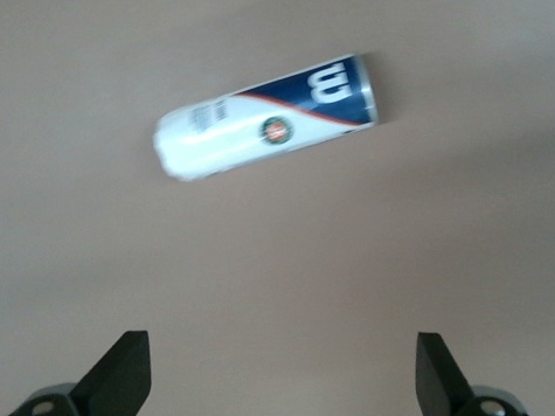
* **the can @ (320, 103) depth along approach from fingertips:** 260 mm
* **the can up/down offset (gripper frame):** up: 116 mm
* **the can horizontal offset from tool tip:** right: 18 mm
